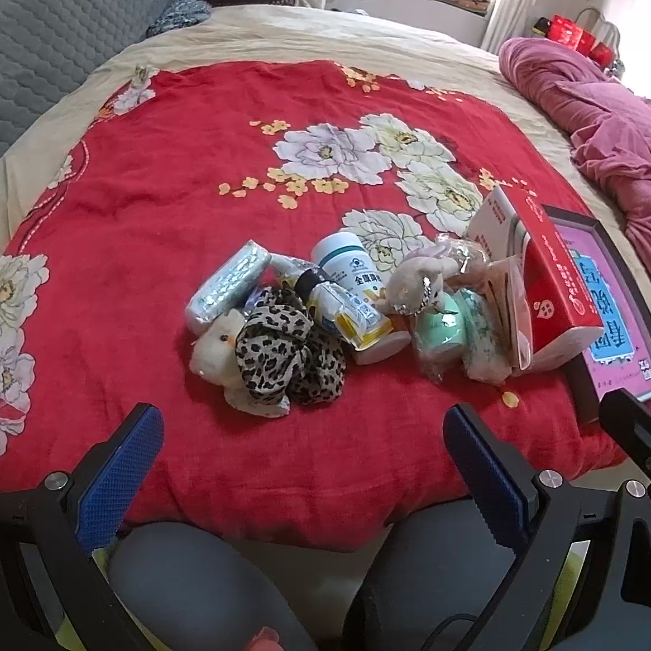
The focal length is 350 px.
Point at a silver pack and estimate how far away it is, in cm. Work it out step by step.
Location: (226, 286)
Opposite edges: (188, 326), (267, 251)
Size in the image = sqrt((267 - 188)^2 + (326 - 251)^2) = 109 px
Real size: about 8.1 cm
Depth = focal length * real size / size in the image = 350 * 8.1 / 109 = 26.0 cm
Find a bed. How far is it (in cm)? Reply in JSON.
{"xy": [257, 32], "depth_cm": 84.4}
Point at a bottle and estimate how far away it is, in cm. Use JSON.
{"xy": [355, 283], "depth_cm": 27.2}
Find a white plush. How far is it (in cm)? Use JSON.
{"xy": [215, 347], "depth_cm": 22.5}
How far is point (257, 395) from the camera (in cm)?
20.2
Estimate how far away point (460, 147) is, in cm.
50.5
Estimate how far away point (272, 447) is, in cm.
22.9
